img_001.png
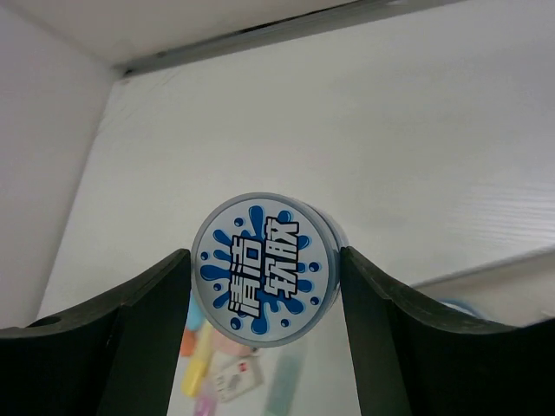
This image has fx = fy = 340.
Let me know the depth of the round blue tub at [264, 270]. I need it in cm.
approximately 13.9 centimeters
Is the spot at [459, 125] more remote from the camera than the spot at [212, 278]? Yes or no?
yes
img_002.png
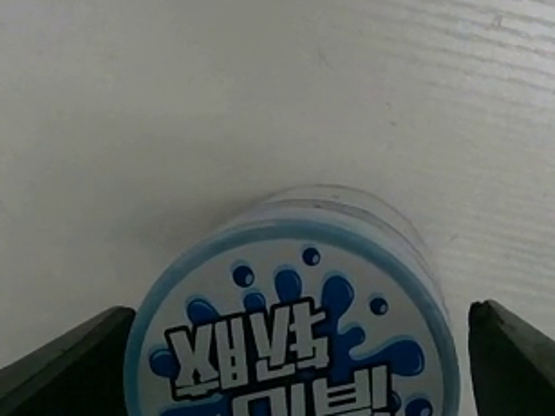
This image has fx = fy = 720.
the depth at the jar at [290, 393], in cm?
approximately 13.5 centimeters
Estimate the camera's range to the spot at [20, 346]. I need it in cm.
approximately 21.8 centimeters
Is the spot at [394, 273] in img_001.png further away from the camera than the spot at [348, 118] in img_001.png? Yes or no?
no
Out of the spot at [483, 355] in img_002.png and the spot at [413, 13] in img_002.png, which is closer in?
the spot at [483, 355] in img_002.png
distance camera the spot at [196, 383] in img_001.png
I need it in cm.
approximately 39.2 centimeters
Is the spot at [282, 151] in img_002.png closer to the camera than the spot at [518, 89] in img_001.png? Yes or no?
yes
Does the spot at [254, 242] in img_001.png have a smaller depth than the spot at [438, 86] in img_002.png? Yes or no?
yes
